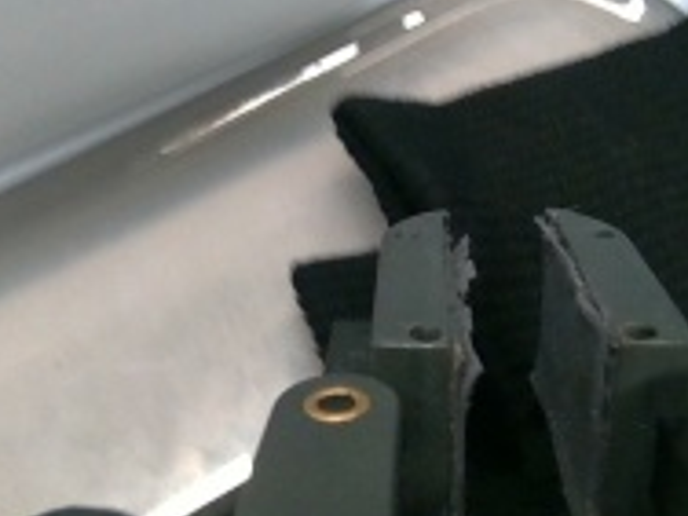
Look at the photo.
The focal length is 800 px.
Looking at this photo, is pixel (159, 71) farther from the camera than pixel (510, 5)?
No.

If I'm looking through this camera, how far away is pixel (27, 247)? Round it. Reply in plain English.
From the lens, pixel (27, 247) is about 15 centimeters away.

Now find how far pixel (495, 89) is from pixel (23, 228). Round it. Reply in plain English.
Taking depth into account, pixel (23, 228) and pixel (495, 89) are 9 centimeters apart.

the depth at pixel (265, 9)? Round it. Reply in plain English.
Pixel (265, 9) is at a depth of 16 centimeters.

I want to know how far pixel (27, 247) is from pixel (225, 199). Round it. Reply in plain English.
The distance from pixel (27, 247) to pixel (225, 199) is 4 centimeters.

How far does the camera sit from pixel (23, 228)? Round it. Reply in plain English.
The camera's distance to pixel (23, 228) comes out to 15 centimeters.

